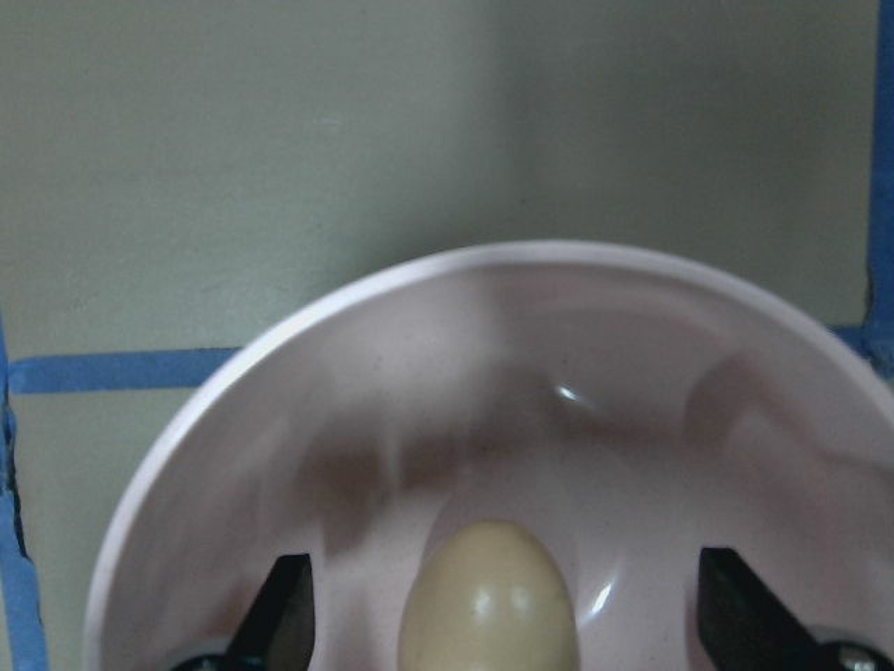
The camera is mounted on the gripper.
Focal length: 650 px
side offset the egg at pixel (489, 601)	left: 0.4 cm
